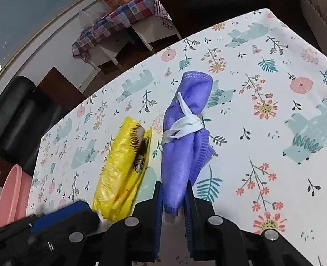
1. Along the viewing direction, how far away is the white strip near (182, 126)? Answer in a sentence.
The white strip near (182, 126) lies at roughly 0.115m from the camera.
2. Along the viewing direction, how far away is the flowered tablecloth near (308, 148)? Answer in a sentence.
The flowered tablecloth near (308, 148) lies at roughly 0.095m from the camera.
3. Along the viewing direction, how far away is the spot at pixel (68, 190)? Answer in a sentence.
The spot at pixel (68, 190) lies at roughly 0.218m from the camera.
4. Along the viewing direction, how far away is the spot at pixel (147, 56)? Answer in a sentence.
The spot at pixel (147, 56) lies at roughly 1.603m from the camera.
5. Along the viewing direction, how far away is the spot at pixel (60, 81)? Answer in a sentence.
The spot at pixel (60, 81) lies at roughly 1.119m from the camera.
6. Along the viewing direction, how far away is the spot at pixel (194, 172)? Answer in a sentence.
The spot at pixel (194, 172) lies at roughly 0.122m from the camera.
